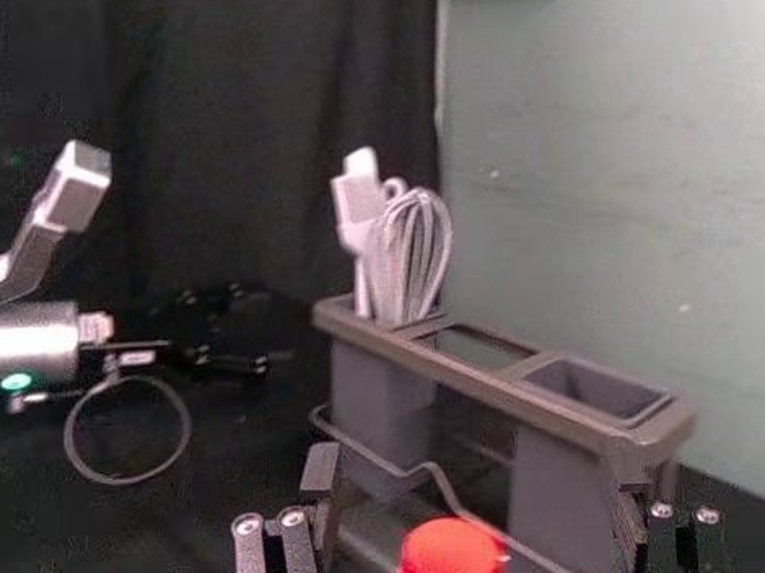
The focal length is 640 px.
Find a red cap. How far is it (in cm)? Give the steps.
Location: (451, 555)
Edge pixels: (401, 563), (501, 550)
Apparent size = sqrt((501 - 401)^2 + (563 - 550)^2) = 101 px
True size: about 2.8 cm
Distance = focal length * true size / apparent size = 640 * 2.8 / 101 = 17.7 cm
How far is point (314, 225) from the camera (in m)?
1.019
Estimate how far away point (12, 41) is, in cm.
72.6
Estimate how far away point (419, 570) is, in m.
0.172
